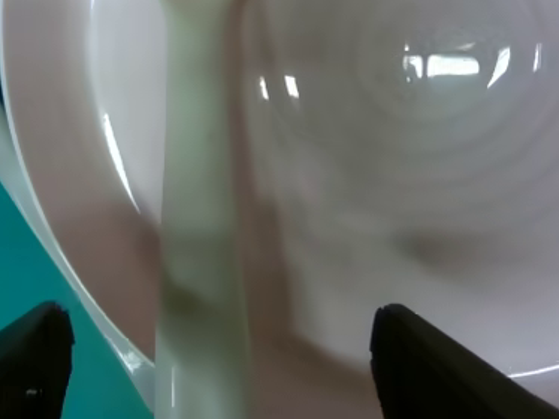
**Within 4 cm, is the end effector aimed at the round white plate seen at x=471, y=24? Write 1 for yes and 0 for no.**
0

**How deep is the round white plate seen at x=471, y=24 relative to the fingertips, in the gripper's pointing direction? A rough figure will do. Use a full sentence.**
The forward offset of the round white plate seen at x=471, y=24 from the gripper's fingertips along the approach axis is 3 cm.

